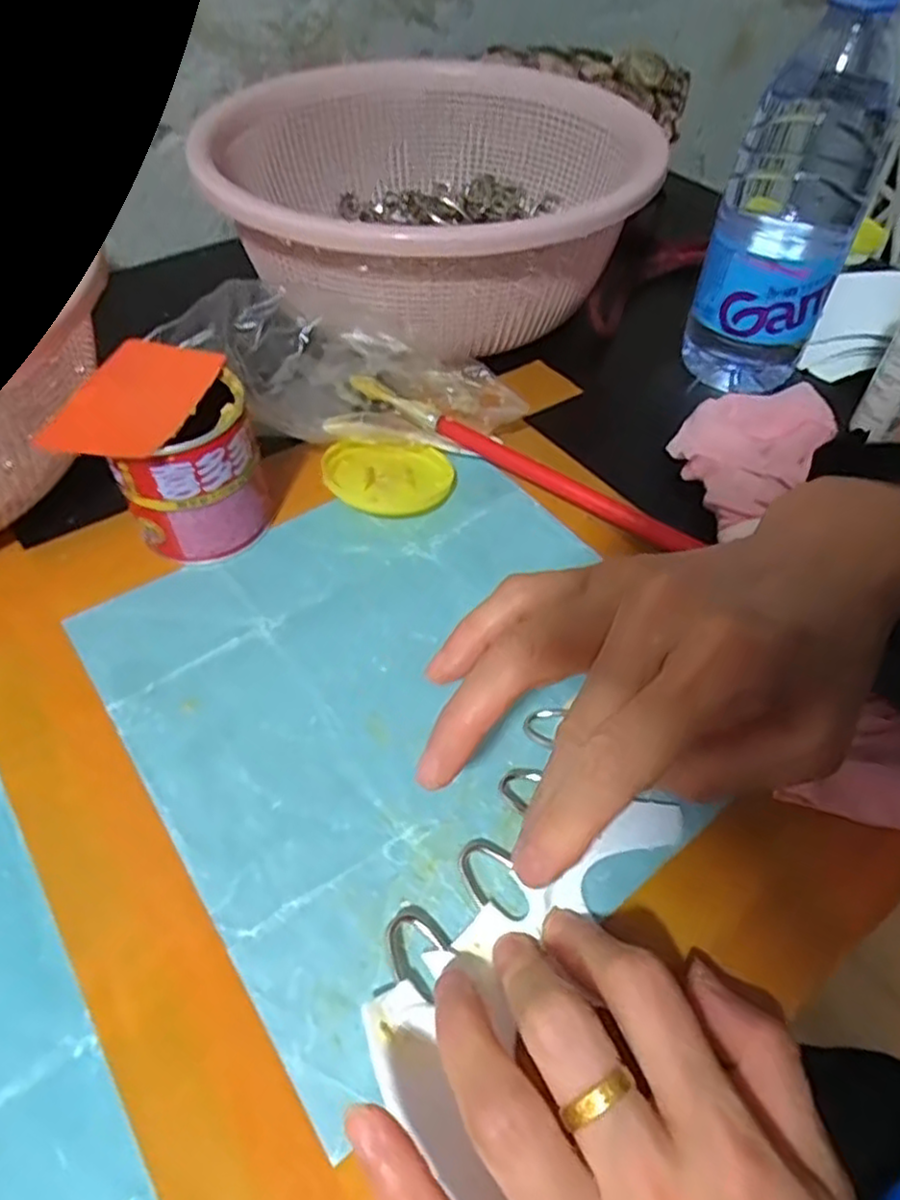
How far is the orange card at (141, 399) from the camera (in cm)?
30.5
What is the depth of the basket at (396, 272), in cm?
46.7
